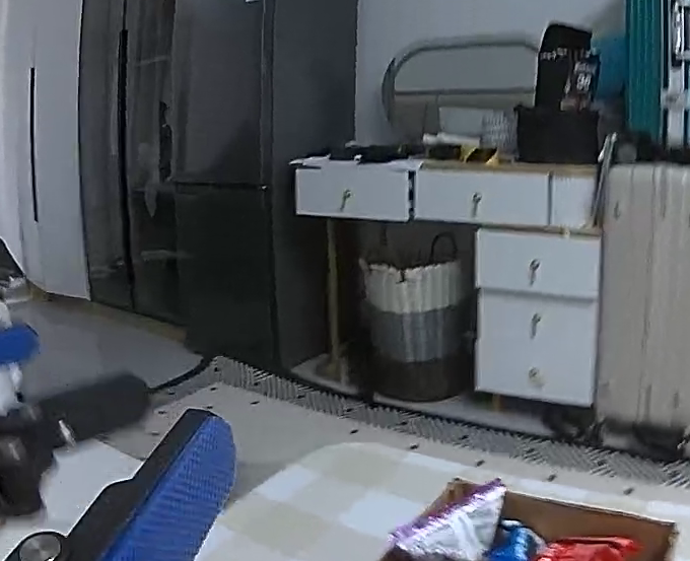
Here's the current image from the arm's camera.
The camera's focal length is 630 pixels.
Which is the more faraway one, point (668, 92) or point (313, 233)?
Point (313, 233).
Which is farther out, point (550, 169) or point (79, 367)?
Point (79, 367).
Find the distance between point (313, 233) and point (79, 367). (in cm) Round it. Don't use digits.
One hundred nineteen centimetres.
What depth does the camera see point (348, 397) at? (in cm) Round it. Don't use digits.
Two hundred twenty-one centimetres.
